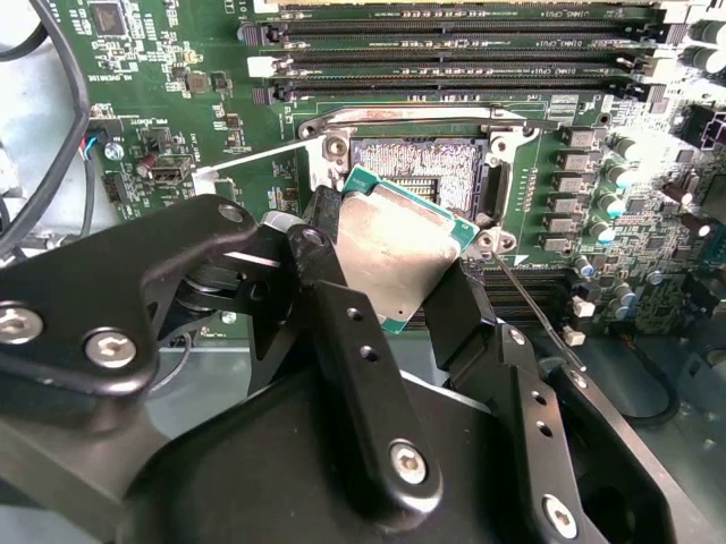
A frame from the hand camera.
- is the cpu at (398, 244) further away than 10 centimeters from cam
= yes
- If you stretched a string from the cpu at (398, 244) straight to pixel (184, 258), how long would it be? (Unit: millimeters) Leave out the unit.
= 71
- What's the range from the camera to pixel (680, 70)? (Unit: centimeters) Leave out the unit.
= 18.0
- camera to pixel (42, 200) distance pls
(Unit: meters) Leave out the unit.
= 0.159
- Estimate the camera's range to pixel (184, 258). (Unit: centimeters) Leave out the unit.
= 8.8
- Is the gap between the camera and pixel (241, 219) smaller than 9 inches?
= yes
